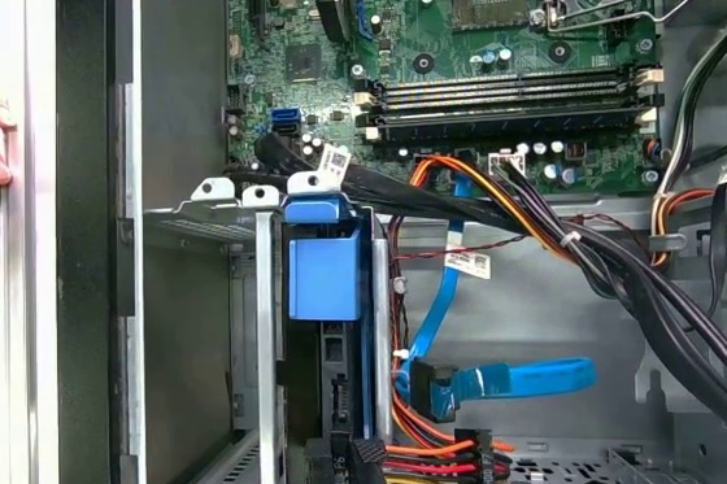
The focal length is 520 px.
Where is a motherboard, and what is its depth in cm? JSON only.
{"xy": [399, 56], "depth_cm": 30.3}
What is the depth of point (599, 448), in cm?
29.2
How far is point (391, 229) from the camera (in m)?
0.250
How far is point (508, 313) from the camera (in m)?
0.306
